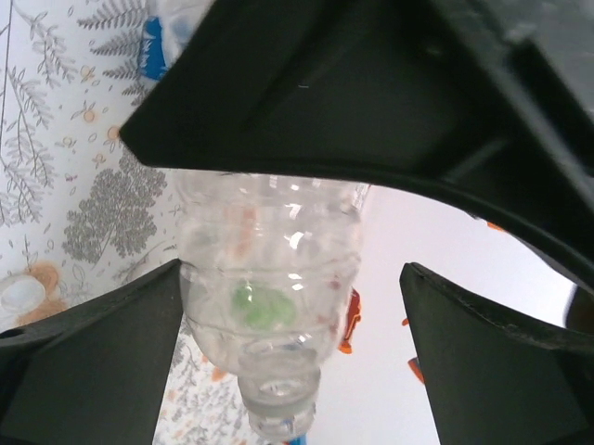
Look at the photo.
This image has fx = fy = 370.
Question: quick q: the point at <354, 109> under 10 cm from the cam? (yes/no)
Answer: Yes

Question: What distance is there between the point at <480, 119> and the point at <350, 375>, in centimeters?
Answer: Roughly 79.7 cm

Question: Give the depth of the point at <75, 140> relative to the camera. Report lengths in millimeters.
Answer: Roughly 295 mm

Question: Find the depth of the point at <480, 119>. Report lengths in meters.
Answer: Roughly 0.076 m

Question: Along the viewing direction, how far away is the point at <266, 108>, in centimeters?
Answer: Roughly 8.7 cm

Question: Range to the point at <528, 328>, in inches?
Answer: Roughly 3.1 in

